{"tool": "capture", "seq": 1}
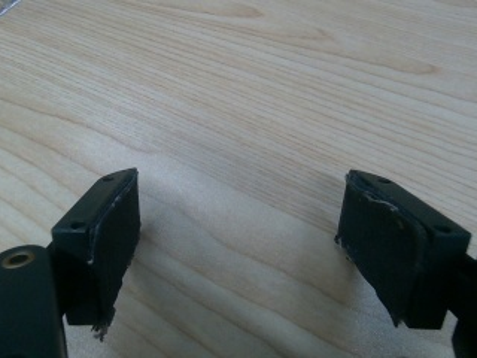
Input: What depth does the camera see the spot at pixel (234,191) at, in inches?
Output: About 4.5 in
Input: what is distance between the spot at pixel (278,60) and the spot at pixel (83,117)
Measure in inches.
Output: About 3.5 in
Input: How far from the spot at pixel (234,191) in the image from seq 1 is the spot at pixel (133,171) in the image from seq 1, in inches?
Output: About 1.5 in
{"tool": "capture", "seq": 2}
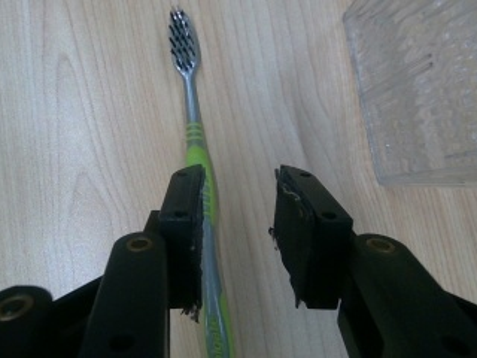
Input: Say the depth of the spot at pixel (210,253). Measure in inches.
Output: About 6.1 in
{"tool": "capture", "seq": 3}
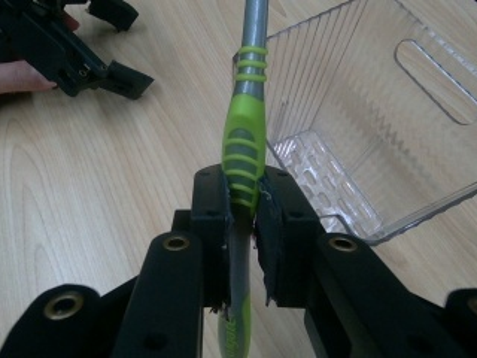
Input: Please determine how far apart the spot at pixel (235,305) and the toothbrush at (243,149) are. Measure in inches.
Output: About 1.9 in
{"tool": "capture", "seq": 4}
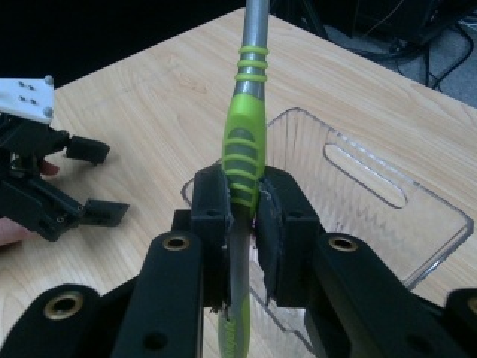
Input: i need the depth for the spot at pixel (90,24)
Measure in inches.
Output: About 24.9 in
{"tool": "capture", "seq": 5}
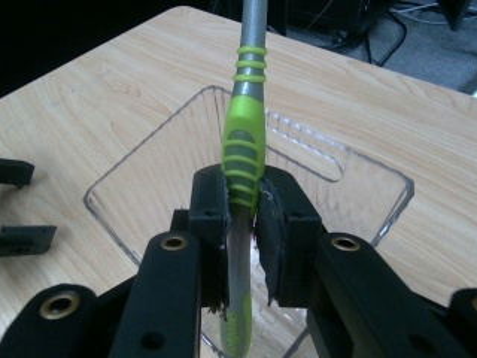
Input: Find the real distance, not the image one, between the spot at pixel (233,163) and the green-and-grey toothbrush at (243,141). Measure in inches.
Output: About 0.3 in
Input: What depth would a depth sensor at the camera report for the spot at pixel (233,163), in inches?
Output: About 3.8 in
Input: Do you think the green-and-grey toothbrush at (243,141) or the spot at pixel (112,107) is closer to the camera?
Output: The green-and-grey toothbrush at (243,141)
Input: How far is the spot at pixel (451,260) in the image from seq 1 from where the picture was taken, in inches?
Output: About 2.6 in
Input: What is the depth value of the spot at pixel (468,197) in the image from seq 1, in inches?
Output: About 4.8 in
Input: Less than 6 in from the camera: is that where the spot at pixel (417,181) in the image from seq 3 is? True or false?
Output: False
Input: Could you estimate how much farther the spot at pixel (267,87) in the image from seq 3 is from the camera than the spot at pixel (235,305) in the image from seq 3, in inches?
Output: About 3.7 in
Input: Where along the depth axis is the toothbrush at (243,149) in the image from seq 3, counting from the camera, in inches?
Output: About 3.7 in
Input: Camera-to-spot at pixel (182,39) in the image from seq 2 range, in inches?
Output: About 6.0 in
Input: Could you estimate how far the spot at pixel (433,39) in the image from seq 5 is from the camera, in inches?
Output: About 63.8 in
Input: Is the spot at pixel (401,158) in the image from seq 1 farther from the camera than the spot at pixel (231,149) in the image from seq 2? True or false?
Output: False
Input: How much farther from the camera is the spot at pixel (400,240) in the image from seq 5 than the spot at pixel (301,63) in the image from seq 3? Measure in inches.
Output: 1.6 in
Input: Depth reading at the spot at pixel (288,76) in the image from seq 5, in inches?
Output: About 14.9 in
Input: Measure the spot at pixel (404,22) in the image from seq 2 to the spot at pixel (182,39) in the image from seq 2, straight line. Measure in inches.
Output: About 3.8 in
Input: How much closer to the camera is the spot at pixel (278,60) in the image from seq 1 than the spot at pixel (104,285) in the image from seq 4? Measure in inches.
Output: 4.2 in
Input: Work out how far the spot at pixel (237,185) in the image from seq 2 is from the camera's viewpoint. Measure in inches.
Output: About 6.6 in
